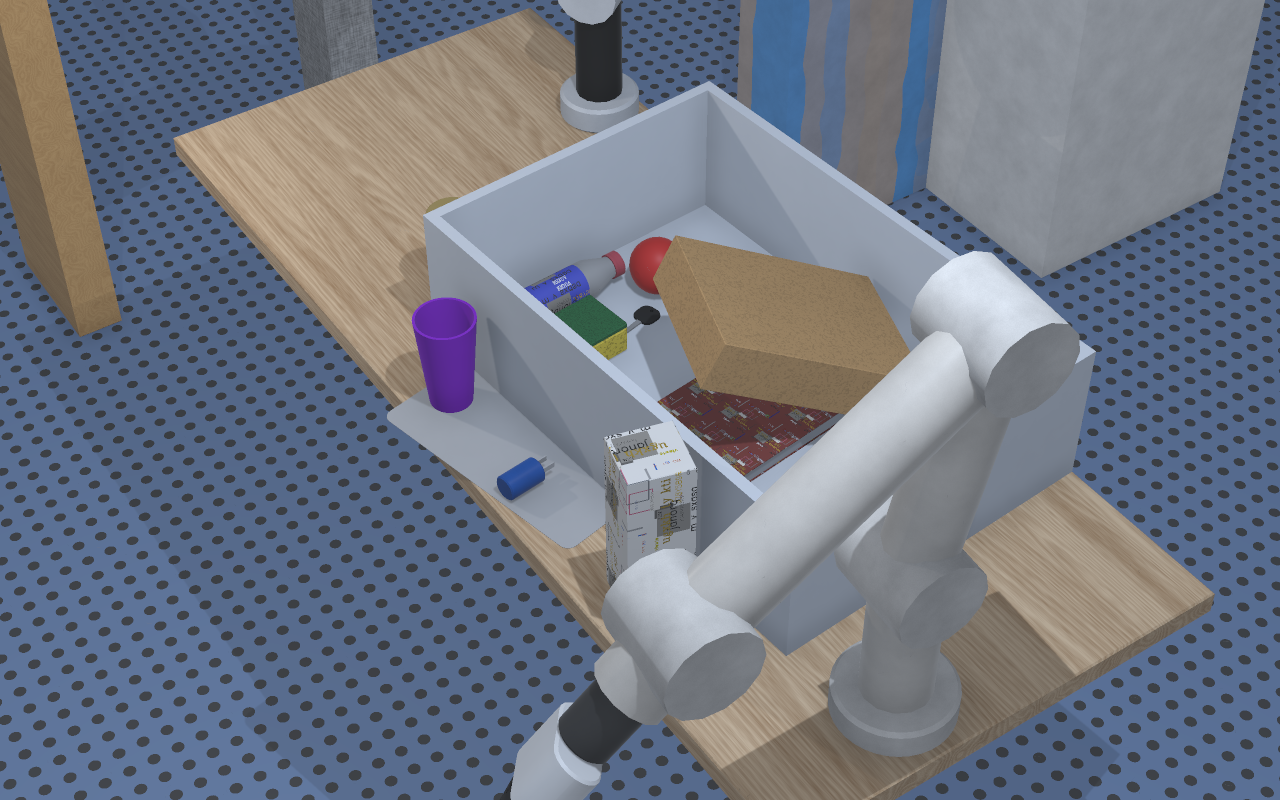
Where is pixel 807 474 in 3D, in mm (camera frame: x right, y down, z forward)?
(132, 59, 1627)

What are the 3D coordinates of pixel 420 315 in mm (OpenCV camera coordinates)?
(-233, -90, 2191)

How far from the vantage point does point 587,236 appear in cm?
238.8

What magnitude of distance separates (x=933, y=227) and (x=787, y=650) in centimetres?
198.4

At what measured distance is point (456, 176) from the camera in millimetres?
2544

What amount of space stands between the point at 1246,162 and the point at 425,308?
2.301 meters

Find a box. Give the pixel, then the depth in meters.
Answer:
[777, 326], 2.109 meters

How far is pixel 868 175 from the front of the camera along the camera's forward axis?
3.803m

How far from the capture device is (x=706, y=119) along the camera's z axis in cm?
240.9

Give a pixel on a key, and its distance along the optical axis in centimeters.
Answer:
(644, 317), 234.1 centimeters

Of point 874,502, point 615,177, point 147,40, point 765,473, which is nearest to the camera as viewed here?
point 874,502

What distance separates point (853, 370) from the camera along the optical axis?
83.08 inches

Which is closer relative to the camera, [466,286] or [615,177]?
[466,286]

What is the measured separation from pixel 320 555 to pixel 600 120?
998mm

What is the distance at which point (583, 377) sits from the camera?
6.812 ft

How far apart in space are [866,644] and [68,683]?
1.610 m

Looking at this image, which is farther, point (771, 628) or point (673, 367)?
point (673, 367)

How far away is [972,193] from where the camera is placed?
3805mm

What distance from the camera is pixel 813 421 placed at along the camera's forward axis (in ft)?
7.208
